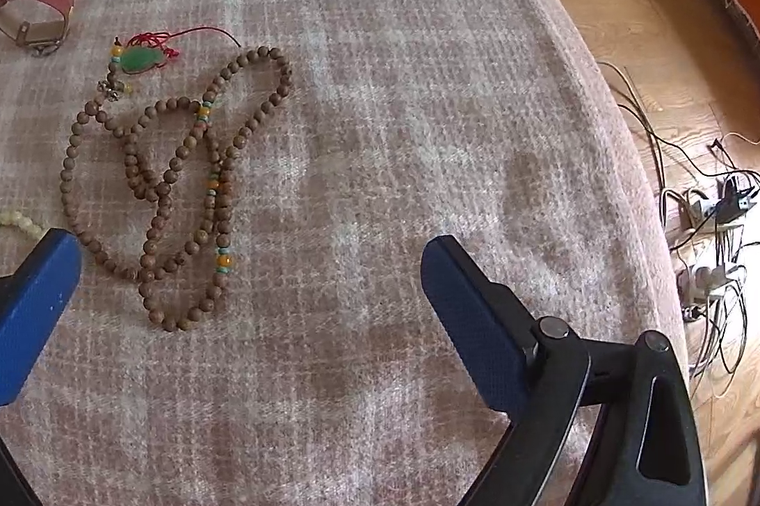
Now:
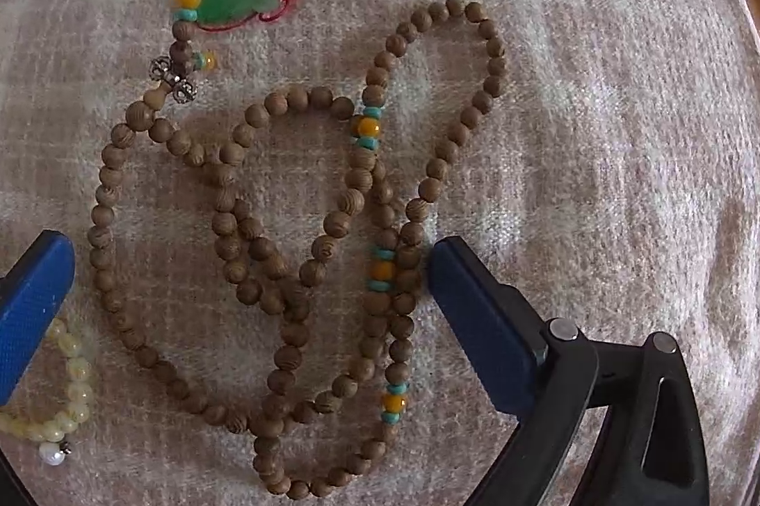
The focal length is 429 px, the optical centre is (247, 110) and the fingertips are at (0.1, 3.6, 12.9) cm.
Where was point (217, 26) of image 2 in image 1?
[134, 71]
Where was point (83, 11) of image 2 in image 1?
[64, 66]
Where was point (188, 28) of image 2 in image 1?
[116, 66]
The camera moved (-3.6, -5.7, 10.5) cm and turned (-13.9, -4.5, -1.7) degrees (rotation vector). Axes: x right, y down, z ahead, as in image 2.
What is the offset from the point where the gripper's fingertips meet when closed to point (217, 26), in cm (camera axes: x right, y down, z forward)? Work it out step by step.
In image 1: (134, 71)
Lens distortion: small
With the camera's turn undone = (134, 71) rotated by (13.9, 4.5, 1.7) degrees = (167, -40)
Shift in y = -40 - 26 = -66 px
Pixels from centre = -40 - 110 = -150 px
Depth = (focal length * move down - pixels from centre * move ahead) / shift = (429 * (-5.7) - (-150) * 10.5) / (-66) = (-2445.3 - (-1575)) / (-66) = -870.3 / (-66) = 13.2 cm
Right of the camera = (x - centre x) * depth / focal length = (217 - 247) * 13.2 / 429 = -0.9 cm
Down from the camera = (y - centre y) * depth / focal length = (26 - 110) * 13.2 / 429 = -2.6 cm
From the fingertips = (right, down, depth) - fingertips = (-0.9, -2.6, 13.2) - (0.1, 3.6, 12.9) = (-1.0, -6.2, 0.3) cm
Between the fingers? no
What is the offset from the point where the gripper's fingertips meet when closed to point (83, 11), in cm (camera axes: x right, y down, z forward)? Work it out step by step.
In image 1: (64, 66)
Lens distortion: small
With the camera's turn undone = (64, 66) rotated by (13.9, 4.5, 1.7) degrees = (97, -46)
Shift in y = -46 - 11 = -57 px
Pixels from centre = -46 - 110 = -156 px
Depth = (focal length * move down - pixels from centre * move ahead) / shift = (429 * (-5.7) - (-156) * 10.5) / (-57) = (-2445.3 - (-1638)) / (-57) = -807.3 / (-57) = 14.2 cm
Right of the camera ≈ -5.8 cm
Down from the camera ≈ -3.5 cm
From the fingertips = (right, down, depth) - fingertips = (-5.8, -3.5, 14.2) - (0.1, 3.6, 12.9) = (-5.9, -7.1, 1.3) cm
Between the fingers? no
